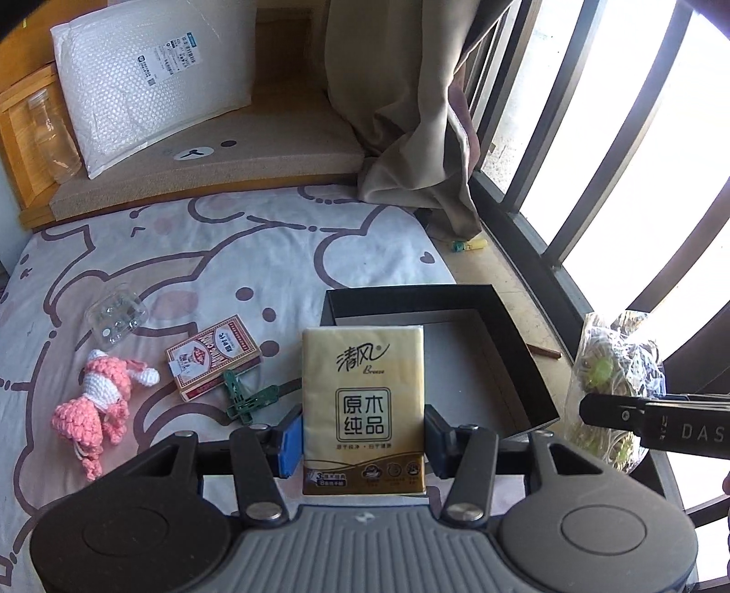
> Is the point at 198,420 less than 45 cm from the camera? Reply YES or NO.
YES
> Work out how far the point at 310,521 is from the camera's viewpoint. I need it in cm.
It's about 5.8 cm away.
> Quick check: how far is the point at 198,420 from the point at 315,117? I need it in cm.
About 59.0 cm.
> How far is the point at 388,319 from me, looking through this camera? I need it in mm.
Maybe 379 mm.
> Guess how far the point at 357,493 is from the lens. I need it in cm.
That's 12.9 cm.
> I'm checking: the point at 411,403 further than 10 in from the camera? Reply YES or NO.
NO
